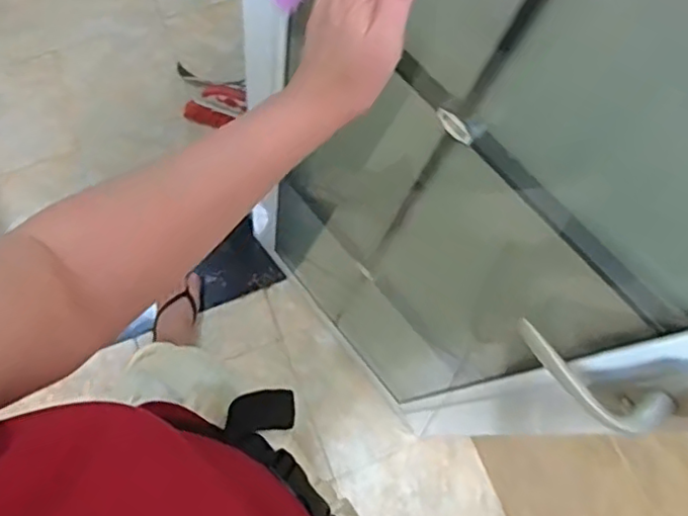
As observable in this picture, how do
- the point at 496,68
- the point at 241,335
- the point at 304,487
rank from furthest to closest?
the point at 241,335, the point at 304,487, the point at 496,68

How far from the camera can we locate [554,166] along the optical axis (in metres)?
0.856

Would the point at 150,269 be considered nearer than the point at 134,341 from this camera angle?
Yes

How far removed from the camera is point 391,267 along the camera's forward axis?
1517 millimetres

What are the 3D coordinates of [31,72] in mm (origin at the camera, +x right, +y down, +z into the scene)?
(-764, -451, 1431)

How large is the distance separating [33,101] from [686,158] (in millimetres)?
1352

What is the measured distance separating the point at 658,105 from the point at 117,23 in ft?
4.132

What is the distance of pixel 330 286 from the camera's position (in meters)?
1.378

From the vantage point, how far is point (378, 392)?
53.39 inches

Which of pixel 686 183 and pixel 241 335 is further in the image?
pixel 241 335

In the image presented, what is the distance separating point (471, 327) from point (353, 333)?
293 millimetres

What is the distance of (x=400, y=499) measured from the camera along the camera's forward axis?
1.316 m

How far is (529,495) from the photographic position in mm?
1271

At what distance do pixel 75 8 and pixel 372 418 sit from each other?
1207 mm

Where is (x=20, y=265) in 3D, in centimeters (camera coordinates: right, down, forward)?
(-17.3, 0.4, 32.6)

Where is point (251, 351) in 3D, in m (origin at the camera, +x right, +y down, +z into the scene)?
(-0.202, 0.193, 1.362)

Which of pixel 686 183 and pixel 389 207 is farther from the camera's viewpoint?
pixel 389 207

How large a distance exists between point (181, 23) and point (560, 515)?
1.344 metres

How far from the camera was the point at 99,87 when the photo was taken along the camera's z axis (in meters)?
1.469

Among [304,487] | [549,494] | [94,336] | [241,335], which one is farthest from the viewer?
[241,335]

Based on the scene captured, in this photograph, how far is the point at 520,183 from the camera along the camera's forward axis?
1.589 feet

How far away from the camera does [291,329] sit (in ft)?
4.498

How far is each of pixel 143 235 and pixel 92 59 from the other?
130.2 centimetres
